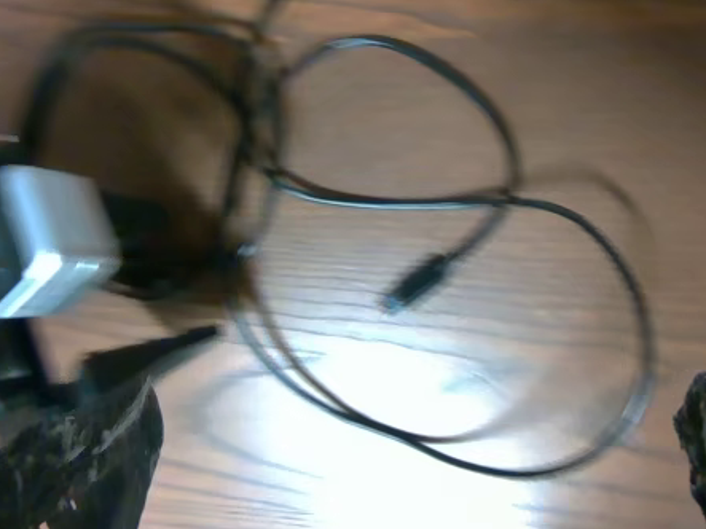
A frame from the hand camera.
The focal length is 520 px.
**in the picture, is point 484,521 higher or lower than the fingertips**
lower

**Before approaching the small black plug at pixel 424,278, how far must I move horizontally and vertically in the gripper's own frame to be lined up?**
0.7 centimetres right, 6.6 centimetres down

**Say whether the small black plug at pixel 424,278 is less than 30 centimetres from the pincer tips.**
yes

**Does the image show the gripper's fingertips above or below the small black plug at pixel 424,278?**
below

